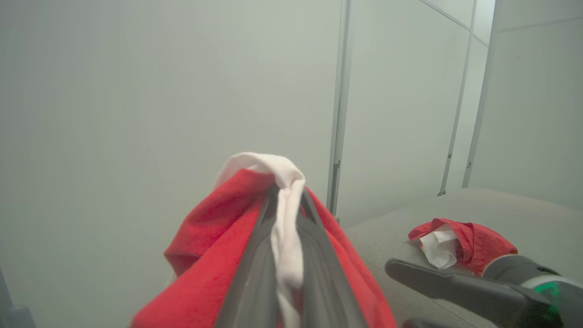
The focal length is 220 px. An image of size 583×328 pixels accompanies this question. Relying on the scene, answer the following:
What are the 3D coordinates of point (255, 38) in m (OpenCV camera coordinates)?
(-0.107, -0.393, 0.639)

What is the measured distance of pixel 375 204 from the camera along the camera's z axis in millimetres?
1180

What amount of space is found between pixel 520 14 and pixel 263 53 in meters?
1.393

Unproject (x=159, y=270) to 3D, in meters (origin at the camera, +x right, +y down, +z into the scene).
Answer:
(-0.384, 0.280, 0.628)

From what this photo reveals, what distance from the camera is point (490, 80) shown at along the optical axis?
1.214m

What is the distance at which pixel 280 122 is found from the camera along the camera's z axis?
2.471ft

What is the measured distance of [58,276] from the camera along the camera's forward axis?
0.494 m

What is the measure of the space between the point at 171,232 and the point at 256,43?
597 mm

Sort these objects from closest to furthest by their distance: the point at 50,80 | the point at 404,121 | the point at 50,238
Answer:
the point at 50,80 → the point at 50,238 → the point at 404,121

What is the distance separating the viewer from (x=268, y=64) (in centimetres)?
68.3

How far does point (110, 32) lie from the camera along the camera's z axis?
18.02 inches

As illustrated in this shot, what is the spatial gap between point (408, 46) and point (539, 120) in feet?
2.575

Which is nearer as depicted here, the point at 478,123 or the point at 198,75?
the point at 198,75

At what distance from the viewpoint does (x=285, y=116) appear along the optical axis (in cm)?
75.8

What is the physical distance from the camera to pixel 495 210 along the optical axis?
2.506 feet

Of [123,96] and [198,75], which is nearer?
[123,96]

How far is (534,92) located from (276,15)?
1340mm

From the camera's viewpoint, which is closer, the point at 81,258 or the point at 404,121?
the point at 81,258

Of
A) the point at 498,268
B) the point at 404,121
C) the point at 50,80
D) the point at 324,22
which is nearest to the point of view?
the point at 498,268

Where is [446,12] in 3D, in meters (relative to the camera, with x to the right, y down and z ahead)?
(0.788, -0.823, 1.092)

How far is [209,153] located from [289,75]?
0.363 metres

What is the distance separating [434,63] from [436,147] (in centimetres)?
50.0

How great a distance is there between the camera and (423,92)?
1.154 metres
